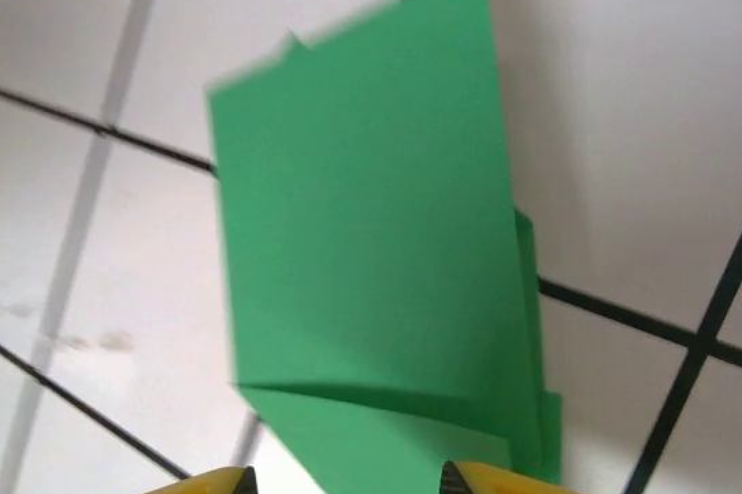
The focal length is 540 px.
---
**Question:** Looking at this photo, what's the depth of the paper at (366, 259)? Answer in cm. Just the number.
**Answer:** 15.1

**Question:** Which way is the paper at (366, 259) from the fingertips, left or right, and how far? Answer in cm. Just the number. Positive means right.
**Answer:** +0.6

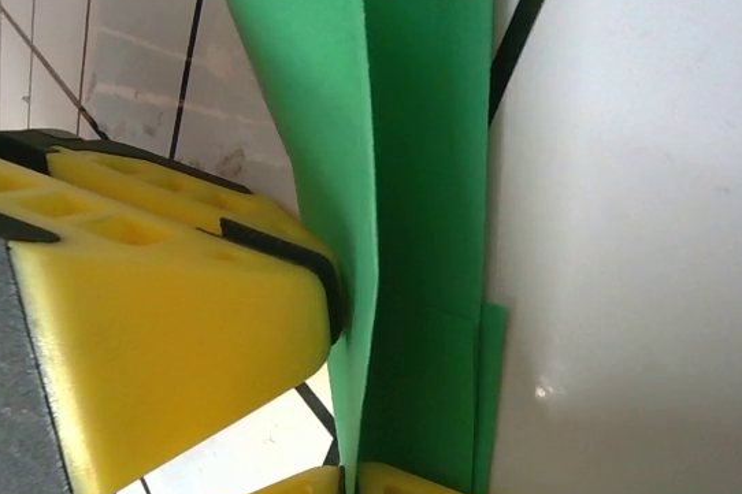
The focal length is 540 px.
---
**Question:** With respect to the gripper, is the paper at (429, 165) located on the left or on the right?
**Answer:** right

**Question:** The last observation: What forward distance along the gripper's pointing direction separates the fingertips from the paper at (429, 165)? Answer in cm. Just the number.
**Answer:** 1.4

